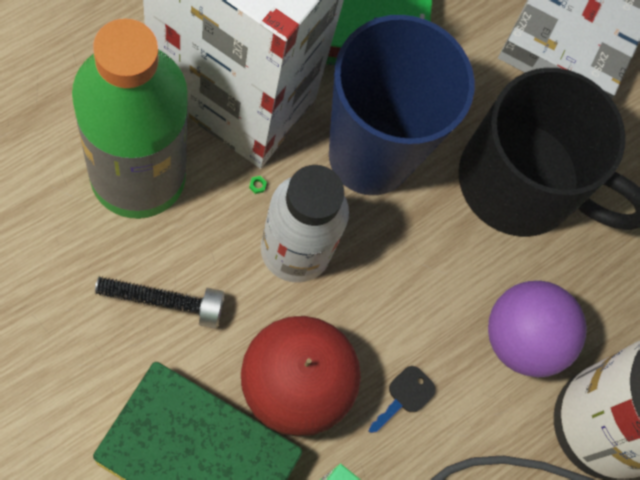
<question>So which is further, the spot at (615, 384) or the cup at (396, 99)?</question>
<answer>The cup at (396, 99)</answer>
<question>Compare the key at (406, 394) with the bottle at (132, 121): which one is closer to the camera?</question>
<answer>The bottle</answer>
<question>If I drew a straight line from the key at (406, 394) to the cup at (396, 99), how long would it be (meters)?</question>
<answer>About 0.180 metres</answer>
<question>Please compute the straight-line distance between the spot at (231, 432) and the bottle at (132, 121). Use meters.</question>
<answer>About 0.181 metres</answer>
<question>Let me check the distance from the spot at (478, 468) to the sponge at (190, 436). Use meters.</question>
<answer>About 0.172 metres</answer>
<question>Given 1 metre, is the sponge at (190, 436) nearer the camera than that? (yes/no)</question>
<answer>Yes</answer>
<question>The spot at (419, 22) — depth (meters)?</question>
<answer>About 0.592 metres</answer>
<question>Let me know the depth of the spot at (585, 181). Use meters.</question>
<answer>About 0.675 metres</answer>
